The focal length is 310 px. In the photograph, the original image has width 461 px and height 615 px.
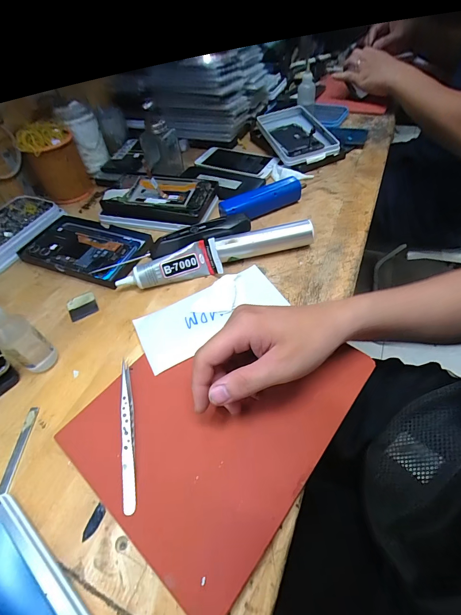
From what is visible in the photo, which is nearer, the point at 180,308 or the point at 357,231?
the point at 180,308

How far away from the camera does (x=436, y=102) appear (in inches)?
25.82

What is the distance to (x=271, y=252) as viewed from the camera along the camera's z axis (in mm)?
420

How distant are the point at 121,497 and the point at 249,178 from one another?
20.03 inches

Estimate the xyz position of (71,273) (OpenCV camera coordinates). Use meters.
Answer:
(-0.225, -0.048, 0.432)

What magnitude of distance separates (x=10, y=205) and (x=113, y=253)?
9.67 inches

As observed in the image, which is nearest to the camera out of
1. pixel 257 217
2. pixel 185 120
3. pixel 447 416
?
pixel 447 416

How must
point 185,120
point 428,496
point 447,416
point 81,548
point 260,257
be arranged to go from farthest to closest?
point 185,120
point 260,257
point 447,416
point 428,496
point 81,548

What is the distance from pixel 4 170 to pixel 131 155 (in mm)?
212

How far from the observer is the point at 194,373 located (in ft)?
0.836

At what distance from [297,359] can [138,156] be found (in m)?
0.522

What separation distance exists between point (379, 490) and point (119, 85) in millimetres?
777

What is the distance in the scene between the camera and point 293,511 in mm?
237

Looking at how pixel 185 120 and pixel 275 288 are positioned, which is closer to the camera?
pixel 275 288

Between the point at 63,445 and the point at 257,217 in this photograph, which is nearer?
the point at 63,445

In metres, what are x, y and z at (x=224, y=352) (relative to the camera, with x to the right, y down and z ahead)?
(-0.005, 0.037, 0.250)

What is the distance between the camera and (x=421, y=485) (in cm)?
27.8

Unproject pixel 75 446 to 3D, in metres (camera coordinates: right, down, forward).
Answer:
(-0.139, 0.124, 0.273)

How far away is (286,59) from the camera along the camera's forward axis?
2.718 feet

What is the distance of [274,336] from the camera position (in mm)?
246

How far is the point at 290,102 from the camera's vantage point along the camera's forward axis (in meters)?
0.688

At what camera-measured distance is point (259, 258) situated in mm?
420

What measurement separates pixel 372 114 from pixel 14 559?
0.901 metres
